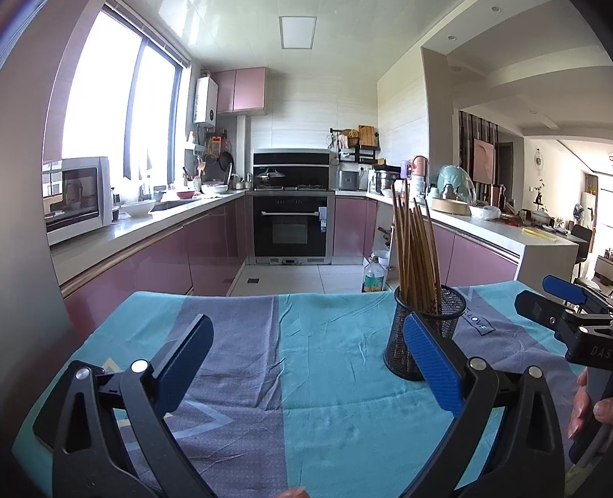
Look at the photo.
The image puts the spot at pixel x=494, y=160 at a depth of 2.80 m.
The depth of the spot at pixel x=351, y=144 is 2.67 m.
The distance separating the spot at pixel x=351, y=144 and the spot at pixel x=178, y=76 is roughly 2.15 m.
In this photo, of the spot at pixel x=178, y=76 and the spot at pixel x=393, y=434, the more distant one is the spot at pixel x=178, y=76.
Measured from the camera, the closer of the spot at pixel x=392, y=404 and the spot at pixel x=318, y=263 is the spot at pixel x=392, y=404.
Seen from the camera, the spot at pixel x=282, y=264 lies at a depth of 2.54 m.
